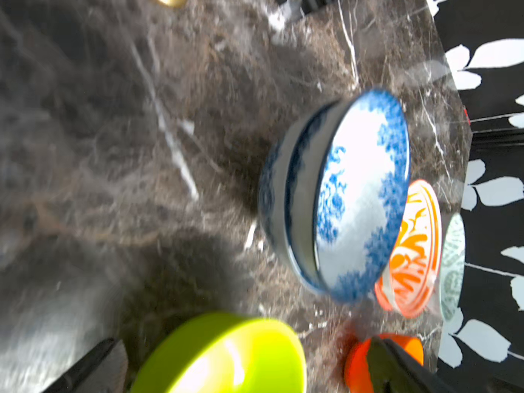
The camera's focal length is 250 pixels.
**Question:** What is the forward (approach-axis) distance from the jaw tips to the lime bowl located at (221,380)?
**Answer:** Approximately 1.6 in

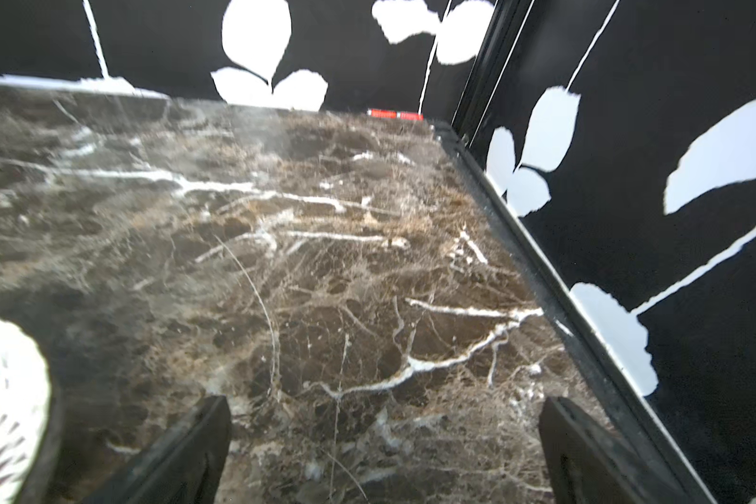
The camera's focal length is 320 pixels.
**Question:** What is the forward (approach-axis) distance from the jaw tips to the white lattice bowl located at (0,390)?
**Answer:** Approximately 0.6 in

